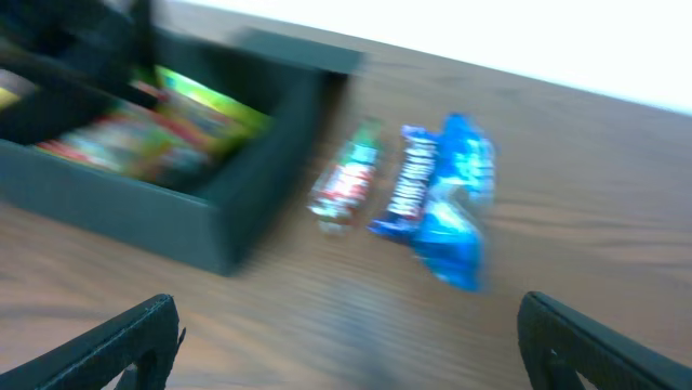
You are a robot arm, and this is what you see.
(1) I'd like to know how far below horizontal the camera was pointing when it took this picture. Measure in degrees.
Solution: roughly 46 degrees
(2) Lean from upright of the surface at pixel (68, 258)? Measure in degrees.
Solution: roughly 90 degrees
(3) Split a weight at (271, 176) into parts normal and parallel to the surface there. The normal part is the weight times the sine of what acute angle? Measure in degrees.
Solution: roughly 4 degrees
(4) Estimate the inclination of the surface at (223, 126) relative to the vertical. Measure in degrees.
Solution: roughly 77 degrees
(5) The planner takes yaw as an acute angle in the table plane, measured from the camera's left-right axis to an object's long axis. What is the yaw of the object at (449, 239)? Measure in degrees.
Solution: roughly 70 degrees
